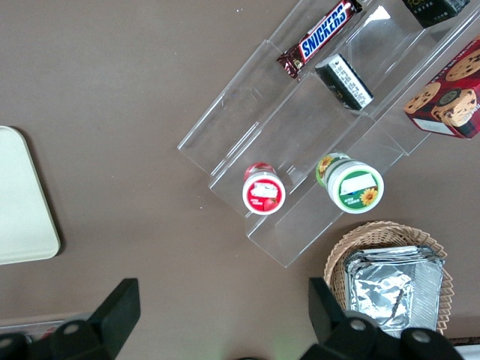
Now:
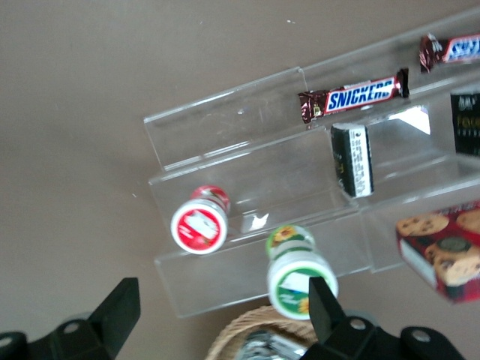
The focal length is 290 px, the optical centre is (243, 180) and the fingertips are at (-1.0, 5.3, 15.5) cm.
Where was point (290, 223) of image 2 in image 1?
[325, 155]
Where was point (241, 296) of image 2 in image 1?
[321, 227]
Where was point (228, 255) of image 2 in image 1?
[294, 203]
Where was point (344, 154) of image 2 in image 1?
[335, 82]
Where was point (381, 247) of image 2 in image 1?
[403, 134]
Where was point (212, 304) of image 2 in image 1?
[303, 245]
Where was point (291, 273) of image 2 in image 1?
[343, 182]
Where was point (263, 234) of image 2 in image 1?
[310, 175]
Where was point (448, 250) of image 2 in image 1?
[446, 103]
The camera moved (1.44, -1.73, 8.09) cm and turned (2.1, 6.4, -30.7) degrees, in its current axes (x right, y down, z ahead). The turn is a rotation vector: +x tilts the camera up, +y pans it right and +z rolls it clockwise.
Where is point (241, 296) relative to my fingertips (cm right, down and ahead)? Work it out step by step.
In image 1: (321, 227)
Lens distortion: small
Corrected for the turn = (321, 227) rotated by (-2.1, -6.4, 30.7) degrees = (252, 261)
Disparity in y = 261 − 296 = -35 px
Pixels from centre = 261 − 180 = 81 px
Depth = (focal length × move down − pixels from centre × move ahead) / disparity = (290 × (-1.73) − 81 × 8.09) / (-35) = (-501.7 − 655.29) / (-35) = -1156.99 / (-35) = 33.1 cm
Right of the camera ≈ -0.2 cm
Down from the camera ≈ 13.4 cm
From the fingertips = (right, down, depth) − fingertips = (-0.2, 13.4, 33.1) − (-1.0, 5.3, 15.5) = (0.8, 8.1, 17.6) cm
Would closing now pinch that exact spot? no
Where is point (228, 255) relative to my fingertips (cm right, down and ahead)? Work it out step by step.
In image 1: (294, 203)
Lens distortion: small
Corrected for the turn = (294, 203) rotated by (-2.1, -6.4, 30.7) degrees = (241, 227)
Disparity in y = 227 − 255 = -28 px
Pixels from centre = 227 − 180 = 47 px
Depth = (focal length × move down − pixels from centre × move ahead) / disparity = (290 × (-1.73) − 47 × 8.09) / (-28) = (-501.7 − 380.23) / (-28) = -881.93 / (-28) = 31.5 cm
Right of the camera = (x − centre x) × depth / focal length = (228 − 243) × 31.5 / 290 = -1.6 cm
Down from the camera = (y − centre y) × depth / focal length = (255 − 180) × 31.5 / 290 = 8.1 cm
From the fingertips = (right, down, depth) − fingertips = (-1.6, 8.1, 31.5) − (-1.0, 5.3, 15.5) = (-0.6, 2.8, 16.0) cm
Would closing now pinch that exact spot? no
